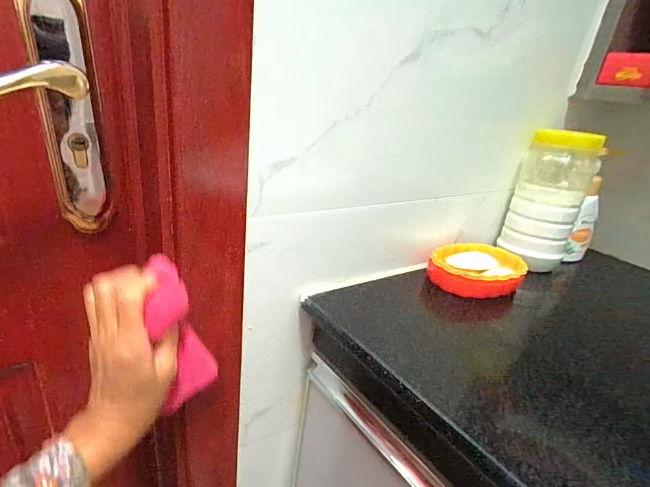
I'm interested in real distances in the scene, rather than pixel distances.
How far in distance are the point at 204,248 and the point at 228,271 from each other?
3.4cm

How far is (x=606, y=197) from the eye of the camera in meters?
1.16

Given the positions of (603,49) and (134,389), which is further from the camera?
(603,49)

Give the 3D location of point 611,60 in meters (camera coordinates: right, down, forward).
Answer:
(0.341, -0.220, 0.532)

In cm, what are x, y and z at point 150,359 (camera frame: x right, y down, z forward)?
(-13.8, 9.1, 29.1)

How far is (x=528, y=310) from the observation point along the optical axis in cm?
62.7

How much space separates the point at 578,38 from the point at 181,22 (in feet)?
1.72

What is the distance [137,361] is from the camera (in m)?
0.28

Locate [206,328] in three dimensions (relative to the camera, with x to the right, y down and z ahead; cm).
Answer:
(-11.0, 7.9, 34.9)

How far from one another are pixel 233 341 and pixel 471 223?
14.61 inches

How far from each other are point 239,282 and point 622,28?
0.54m

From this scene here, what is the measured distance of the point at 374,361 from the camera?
33.9 centimetres

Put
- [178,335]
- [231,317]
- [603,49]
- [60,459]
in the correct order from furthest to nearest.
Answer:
[603,49]
[231,317]
[178,335]
[60,459]

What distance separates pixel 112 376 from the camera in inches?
10.87

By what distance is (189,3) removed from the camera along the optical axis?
0.832 ft

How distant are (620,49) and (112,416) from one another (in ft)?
2.19

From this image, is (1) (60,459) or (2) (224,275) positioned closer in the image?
(1) (60,459)

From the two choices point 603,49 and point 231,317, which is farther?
point 603,49

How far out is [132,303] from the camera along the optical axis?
0.28 meters

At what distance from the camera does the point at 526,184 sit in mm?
547

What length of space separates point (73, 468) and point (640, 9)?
2.361 ft

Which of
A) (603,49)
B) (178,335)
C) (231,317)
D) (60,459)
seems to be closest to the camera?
(60,459)

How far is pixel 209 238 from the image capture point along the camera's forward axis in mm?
319
